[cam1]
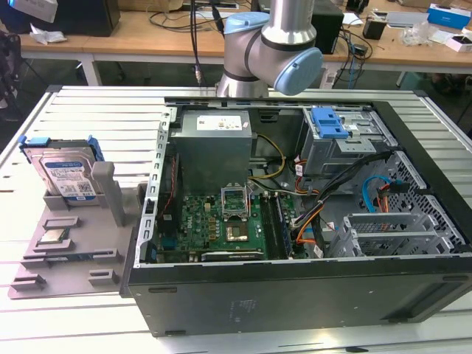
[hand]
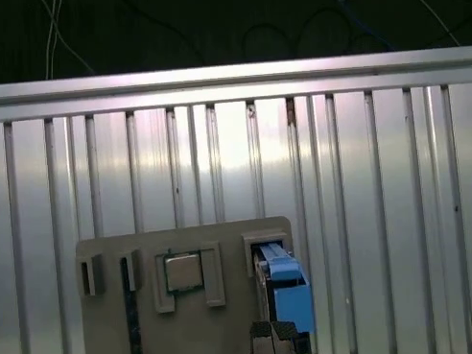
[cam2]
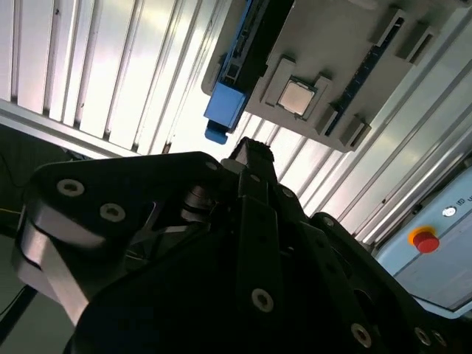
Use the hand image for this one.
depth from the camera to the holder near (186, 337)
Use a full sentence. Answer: Along the camera's viewing axis, the holder near (186, 337) is 35.8 cm out.
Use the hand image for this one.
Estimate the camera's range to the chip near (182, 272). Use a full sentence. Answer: The chip near (182, 272) is at a depth of 35.3 cm.
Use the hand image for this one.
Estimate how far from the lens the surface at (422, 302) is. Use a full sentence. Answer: The photo places the surface at (422, 302) at a depth of 37.1 cm.
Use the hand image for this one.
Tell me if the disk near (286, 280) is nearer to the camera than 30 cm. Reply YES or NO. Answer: YES
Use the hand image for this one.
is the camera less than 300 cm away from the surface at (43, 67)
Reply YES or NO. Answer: YES
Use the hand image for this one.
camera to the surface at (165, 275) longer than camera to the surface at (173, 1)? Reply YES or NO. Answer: NO
